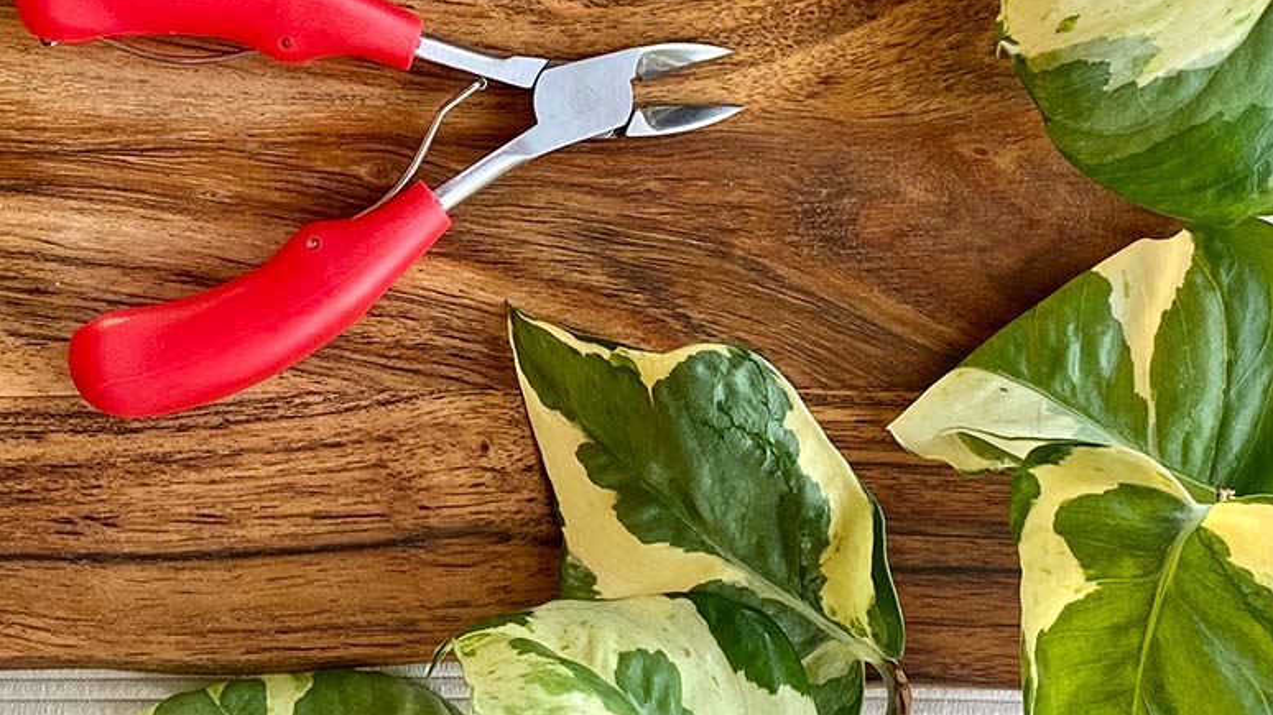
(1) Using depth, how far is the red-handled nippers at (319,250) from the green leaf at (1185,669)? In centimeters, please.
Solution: Approximately 16.8 cm.
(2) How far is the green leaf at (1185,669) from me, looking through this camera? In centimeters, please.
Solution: The green leaf at (1185,669) sits about 42.1 cm away.
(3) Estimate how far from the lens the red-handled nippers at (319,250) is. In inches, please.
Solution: Its depth is about 19.5 in.
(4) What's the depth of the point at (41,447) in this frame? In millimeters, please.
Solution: The point at (41,447) sits about 515 mm away.
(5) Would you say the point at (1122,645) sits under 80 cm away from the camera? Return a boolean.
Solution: true
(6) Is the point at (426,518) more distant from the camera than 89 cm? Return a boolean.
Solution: false
